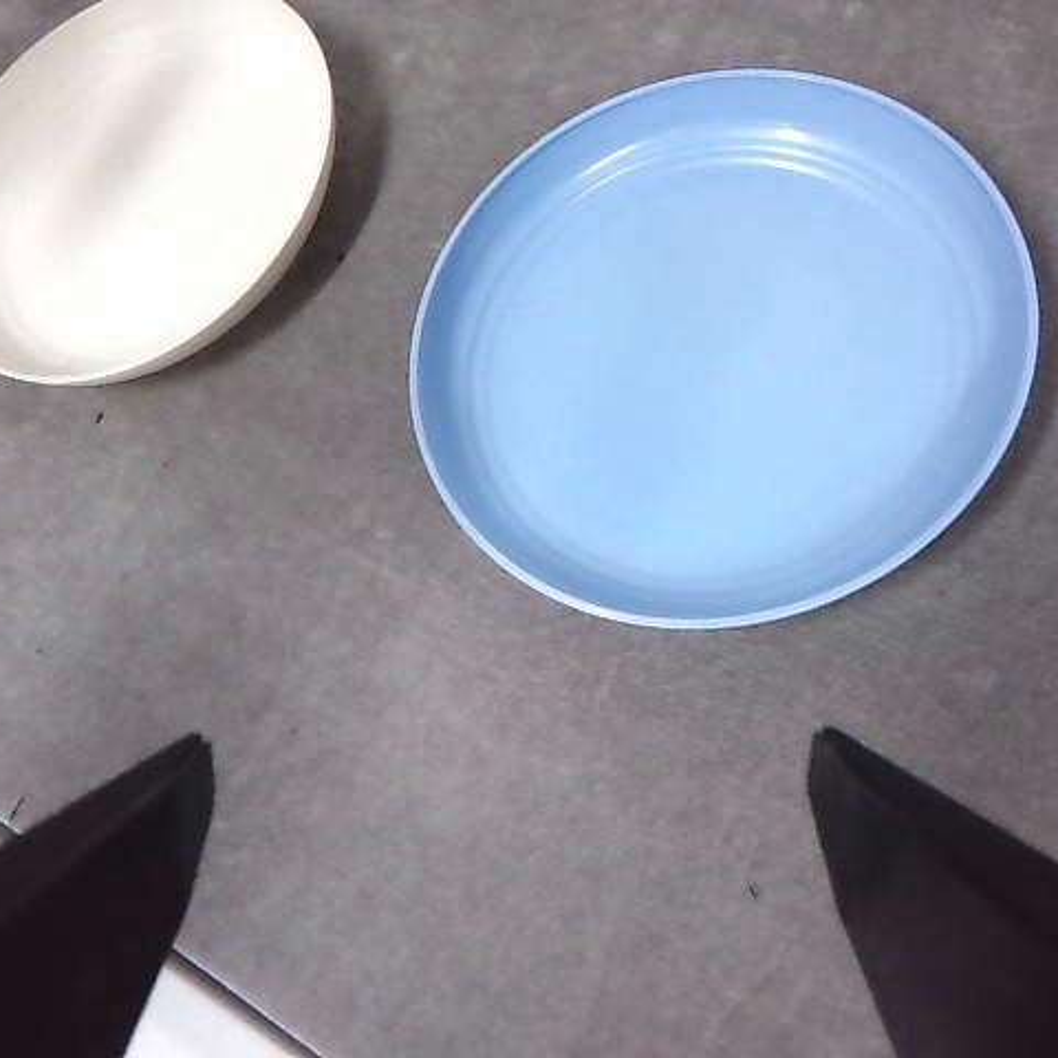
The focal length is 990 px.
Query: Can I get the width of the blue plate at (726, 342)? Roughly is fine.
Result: About 20 cm.
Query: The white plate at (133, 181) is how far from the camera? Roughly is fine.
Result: About 45 cm.
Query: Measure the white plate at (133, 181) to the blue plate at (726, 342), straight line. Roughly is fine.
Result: About 28 cm.
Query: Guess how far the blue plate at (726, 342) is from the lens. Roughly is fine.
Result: About 35 cm.
